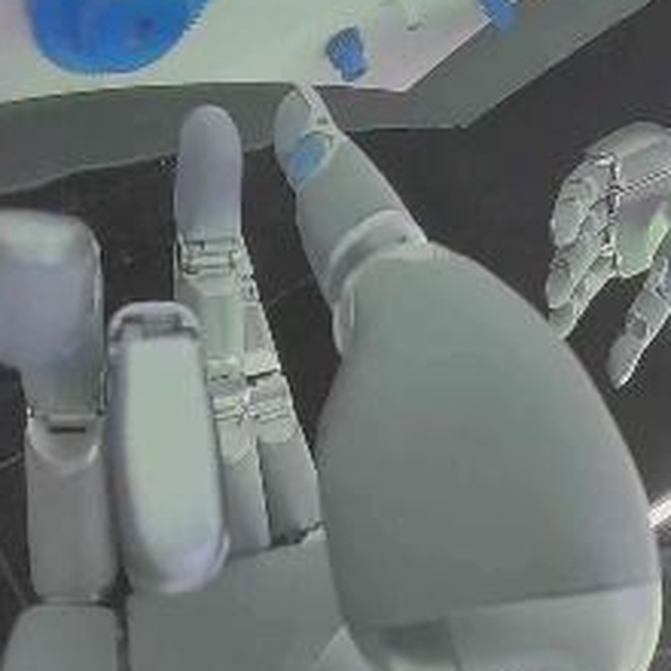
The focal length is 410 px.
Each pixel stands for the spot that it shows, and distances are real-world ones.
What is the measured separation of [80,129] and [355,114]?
0.853 feet

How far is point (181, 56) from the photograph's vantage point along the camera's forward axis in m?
0.159

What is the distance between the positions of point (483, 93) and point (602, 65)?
0.313 metres

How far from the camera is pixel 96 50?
0.319 feet

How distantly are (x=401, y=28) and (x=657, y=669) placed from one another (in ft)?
11.297

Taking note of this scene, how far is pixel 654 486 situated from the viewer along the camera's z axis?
3.230 ft

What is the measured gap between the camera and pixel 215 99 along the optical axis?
212mm

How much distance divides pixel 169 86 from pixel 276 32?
5.8 centimetres

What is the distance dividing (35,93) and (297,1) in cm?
12.0

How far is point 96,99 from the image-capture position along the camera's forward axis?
0.154 metres

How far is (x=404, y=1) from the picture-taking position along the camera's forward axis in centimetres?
20.4

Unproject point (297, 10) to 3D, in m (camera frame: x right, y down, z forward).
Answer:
(-0.019, -0.125, 0.174)

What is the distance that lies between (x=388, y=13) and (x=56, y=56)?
0.191 m

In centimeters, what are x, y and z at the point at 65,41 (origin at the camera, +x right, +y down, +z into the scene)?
(-8.2, -6.9, 9.5)

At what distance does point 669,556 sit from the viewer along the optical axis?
7.148ft

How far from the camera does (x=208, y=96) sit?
8.15 inches

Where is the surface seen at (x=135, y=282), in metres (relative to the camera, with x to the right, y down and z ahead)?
(-0.329, -0.067, 0.630)

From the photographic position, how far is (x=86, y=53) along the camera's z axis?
9.7cm
